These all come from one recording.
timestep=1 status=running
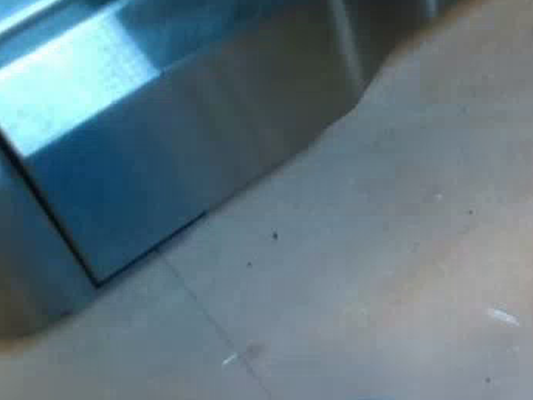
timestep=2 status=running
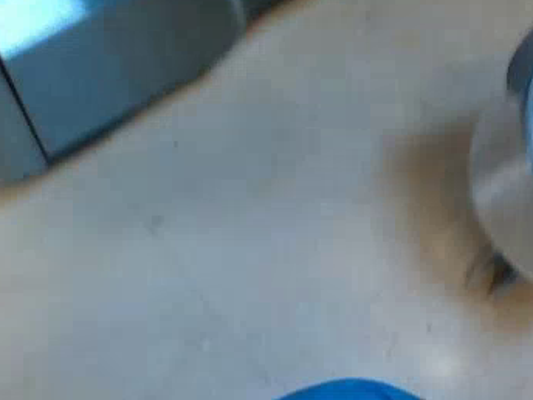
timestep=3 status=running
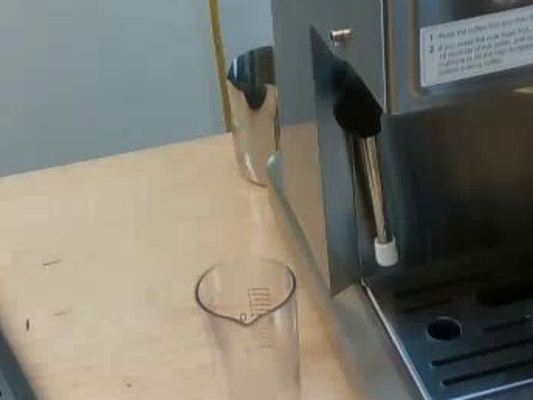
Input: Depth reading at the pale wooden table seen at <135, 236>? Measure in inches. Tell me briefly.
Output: Depth: 28.8 inches.
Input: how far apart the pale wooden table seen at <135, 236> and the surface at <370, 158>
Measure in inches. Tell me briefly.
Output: It comes to 10.9 inches.
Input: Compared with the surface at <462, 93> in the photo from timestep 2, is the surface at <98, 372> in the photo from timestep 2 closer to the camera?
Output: yes
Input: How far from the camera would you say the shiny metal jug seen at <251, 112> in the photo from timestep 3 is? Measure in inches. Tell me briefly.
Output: 29.2 inches.
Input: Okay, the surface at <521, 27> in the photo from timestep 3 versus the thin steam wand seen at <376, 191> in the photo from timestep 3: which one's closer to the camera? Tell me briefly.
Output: It's the surface at <521, 27> in the photo from timestep 3.
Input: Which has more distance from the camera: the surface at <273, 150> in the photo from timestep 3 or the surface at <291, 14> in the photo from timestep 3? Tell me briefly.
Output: My answer is the surface at <273, 150> in the photo from timestep 3.
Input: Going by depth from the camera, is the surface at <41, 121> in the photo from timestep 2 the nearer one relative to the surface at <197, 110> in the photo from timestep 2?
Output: yes
